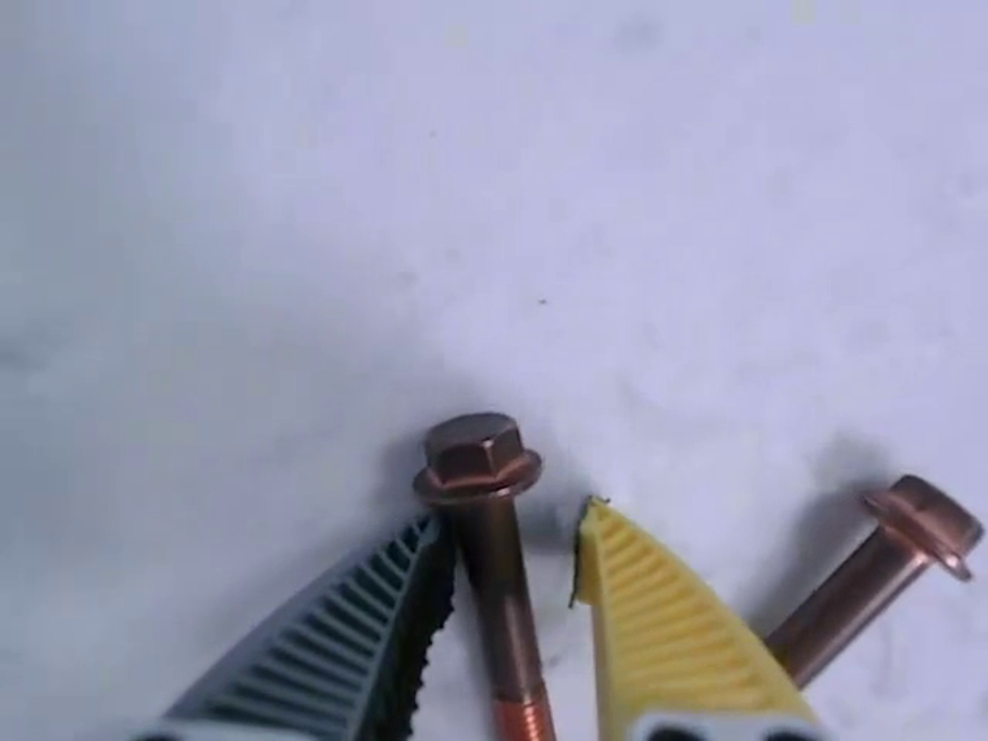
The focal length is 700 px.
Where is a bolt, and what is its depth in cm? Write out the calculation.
Location: (923, 528)
Opposite edges: (779, 627), (961, 508)
Span in pixels = sqrt((961 - 779)^2 + (627 - 508)^2) = 217 px
Real span ≈ 3.7 cm
Distance from the camera = focal length * real span / span in pixels = 700 * 3.7 / 217 = 11.9 cm
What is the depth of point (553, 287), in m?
0.118
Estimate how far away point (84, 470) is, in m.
0.117
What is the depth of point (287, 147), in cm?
10.9
